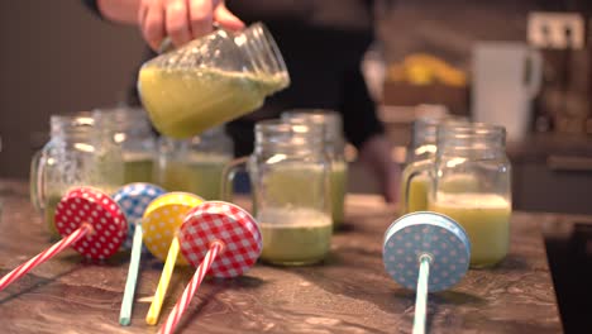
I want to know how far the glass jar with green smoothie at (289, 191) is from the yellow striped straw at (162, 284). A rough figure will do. Around 22 cm, point to point.
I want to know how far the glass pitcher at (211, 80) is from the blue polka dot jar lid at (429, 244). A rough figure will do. Around 29 cm, point to point.
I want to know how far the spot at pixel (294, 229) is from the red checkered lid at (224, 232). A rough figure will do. Around 9 cm, point to point.
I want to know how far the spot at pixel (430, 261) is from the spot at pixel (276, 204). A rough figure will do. Around 21 cm, point to point.
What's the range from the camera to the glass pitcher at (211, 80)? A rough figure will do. About 118 cm.
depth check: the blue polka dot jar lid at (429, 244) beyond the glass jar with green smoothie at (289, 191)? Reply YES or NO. NO
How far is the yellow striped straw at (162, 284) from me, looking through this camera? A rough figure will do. Approximately 100 cm.
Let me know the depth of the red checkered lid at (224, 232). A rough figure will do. Depth: 107 cm.
